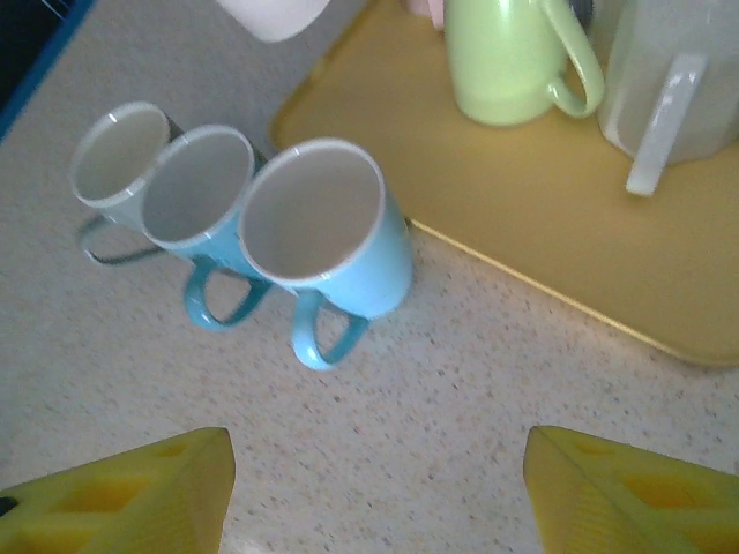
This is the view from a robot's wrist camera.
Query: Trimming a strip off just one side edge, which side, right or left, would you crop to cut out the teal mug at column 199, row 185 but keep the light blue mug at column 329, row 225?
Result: left
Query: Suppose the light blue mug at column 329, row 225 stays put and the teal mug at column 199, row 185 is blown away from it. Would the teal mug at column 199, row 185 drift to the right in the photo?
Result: no
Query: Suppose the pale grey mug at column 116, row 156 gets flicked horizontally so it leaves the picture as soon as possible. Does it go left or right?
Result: left
